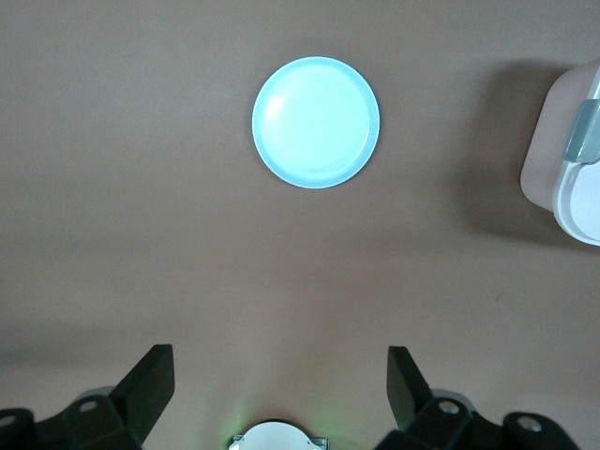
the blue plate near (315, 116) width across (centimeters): 18.6
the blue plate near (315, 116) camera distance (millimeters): 539
